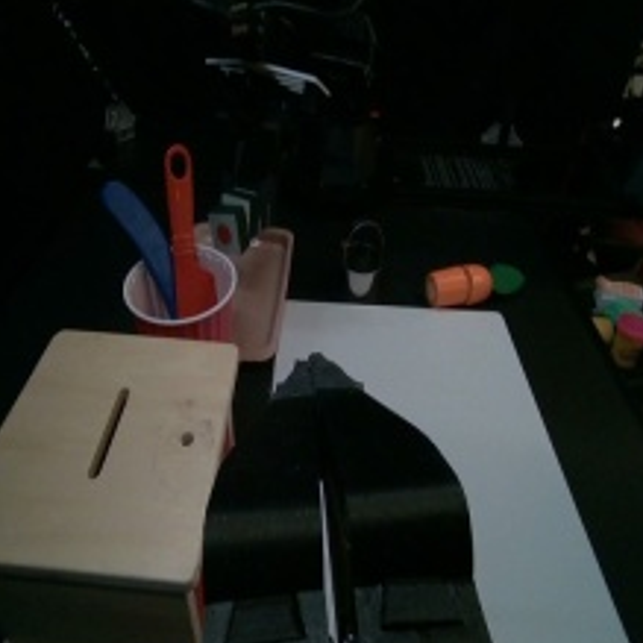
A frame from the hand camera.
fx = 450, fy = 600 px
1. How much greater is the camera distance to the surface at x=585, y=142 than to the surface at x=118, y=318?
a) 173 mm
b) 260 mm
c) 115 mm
b
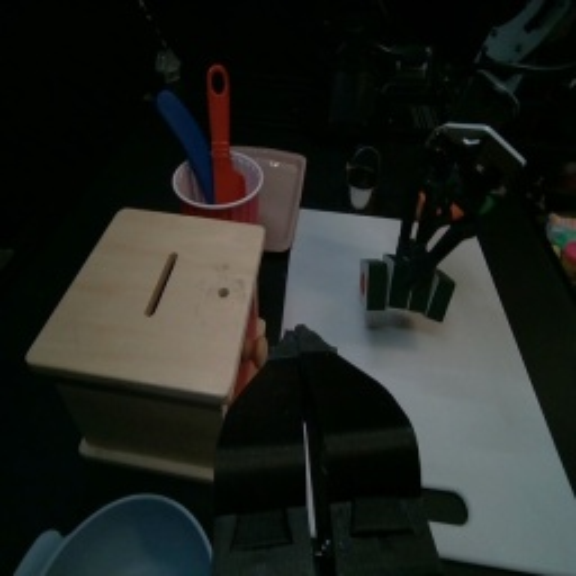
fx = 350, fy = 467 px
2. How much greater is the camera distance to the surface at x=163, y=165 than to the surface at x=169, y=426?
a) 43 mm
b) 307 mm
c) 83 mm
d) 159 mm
b
